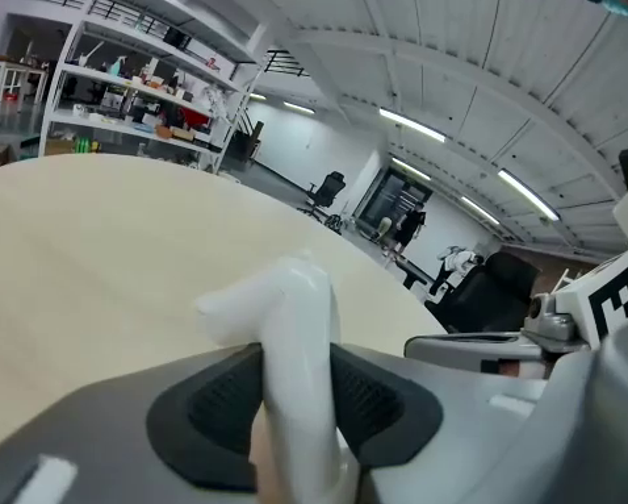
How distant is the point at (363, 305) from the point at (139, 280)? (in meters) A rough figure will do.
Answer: 0.37 meters
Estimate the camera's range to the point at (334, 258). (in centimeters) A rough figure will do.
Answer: 53 centimeters
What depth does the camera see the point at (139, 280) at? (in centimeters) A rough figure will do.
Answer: 15 centimeters
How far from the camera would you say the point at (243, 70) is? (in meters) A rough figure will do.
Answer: 1.93 meters
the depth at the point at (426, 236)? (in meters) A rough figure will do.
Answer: 5.55 meters
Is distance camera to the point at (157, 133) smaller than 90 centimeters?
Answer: No
